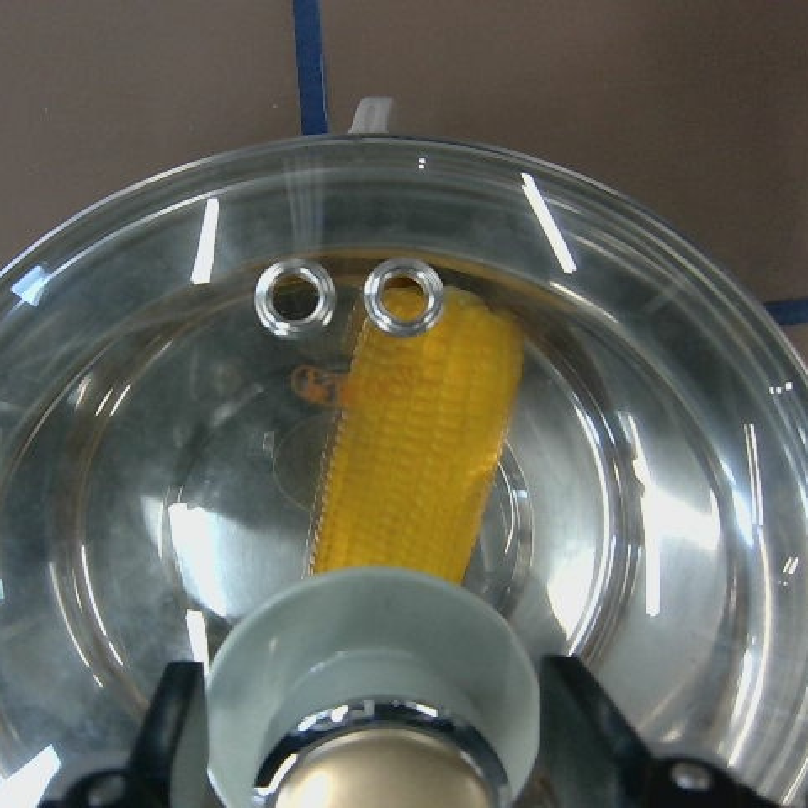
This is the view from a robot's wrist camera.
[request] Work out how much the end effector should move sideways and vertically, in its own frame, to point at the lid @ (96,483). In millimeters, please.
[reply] Left by 84 millimeters and up by 23 millimeters.
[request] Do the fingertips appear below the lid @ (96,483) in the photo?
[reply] Yes.
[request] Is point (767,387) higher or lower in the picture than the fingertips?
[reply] Higher.
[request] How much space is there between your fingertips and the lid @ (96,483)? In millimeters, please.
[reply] Around 133 millimeters.
